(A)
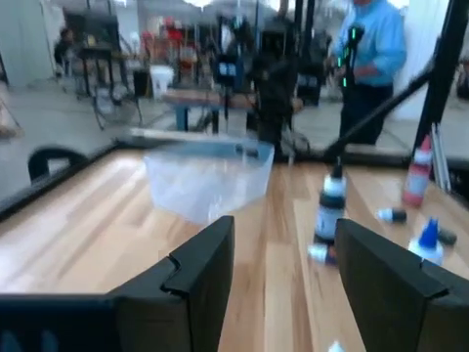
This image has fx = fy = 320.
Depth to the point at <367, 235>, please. ~8.6 cm
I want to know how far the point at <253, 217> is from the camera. ~50.0 cm
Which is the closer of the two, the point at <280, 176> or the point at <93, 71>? The point at <280, 176>
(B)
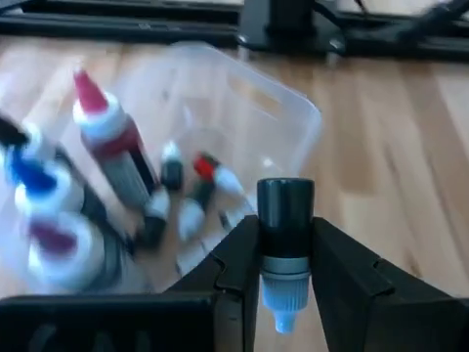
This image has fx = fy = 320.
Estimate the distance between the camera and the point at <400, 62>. ~36.6 cm
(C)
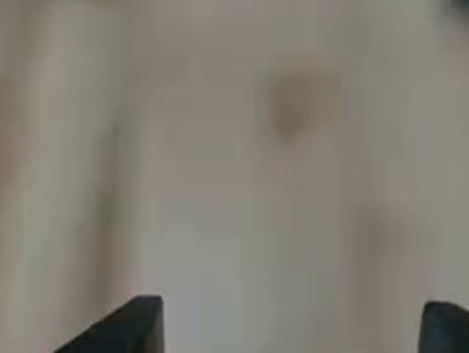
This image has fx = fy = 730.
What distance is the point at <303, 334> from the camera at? ~26.9 cm
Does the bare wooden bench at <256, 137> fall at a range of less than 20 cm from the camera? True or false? False
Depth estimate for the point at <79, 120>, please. ~30.9 cm
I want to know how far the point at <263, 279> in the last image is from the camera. ~27.9 cm
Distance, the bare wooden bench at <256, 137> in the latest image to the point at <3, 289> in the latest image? ~11.9 cm
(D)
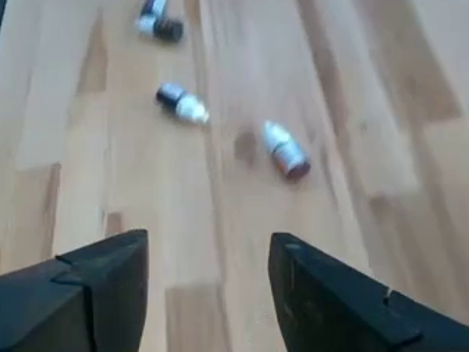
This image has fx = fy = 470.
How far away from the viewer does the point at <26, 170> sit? ~37.7 cm
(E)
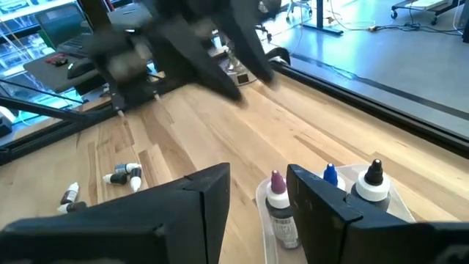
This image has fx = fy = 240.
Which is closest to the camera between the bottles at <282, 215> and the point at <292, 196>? The point at <292, 196>
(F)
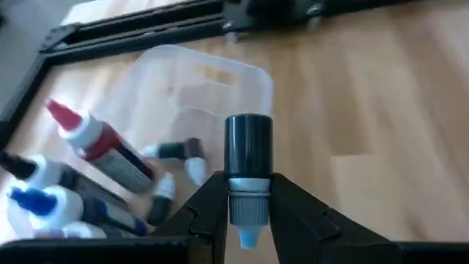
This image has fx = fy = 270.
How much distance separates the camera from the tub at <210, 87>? ~32.8 cm
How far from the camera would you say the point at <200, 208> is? ~7.3 cm
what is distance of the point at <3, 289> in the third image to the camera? ~27.2 cm
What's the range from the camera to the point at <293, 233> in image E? ~26.4 cm
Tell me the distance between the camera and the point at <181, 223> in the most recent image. ~6.5 cm
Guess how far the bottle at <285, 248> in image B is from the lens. ~9.3 cm
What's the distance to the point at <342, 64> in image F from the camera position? ~30.0 cm
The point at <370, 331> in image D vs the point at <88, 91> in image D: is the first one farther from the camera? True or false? False
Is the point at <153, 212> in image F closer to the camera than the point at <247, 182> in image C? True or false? True
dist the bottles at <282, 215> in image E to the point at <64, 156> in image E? ~54.4 cm
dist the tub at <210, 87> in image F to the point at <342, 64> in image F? ~15.3 cm
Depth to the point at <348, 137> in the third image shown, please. ~31.2 cm
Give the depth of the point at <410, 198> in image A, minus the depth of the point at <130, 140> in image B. 34.9 cm
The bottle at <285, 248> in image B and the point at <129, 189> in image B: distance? ~17.0 cm
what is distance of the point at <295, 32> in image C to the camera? ~33.8 cm
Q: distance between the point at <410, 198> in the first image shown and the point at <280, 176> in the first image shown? ~25.7 cm
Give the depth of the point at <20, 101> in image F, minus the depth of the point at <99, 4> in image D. -8.6 cm
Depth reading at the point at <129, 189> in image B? ~23.6 cm
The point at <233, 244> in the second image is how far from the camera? ~8.2 cm
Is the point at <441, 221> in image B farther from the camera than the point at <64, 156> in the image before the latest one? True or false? False
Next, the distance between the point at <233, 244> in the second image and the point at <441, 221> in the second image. ~23.8 cm
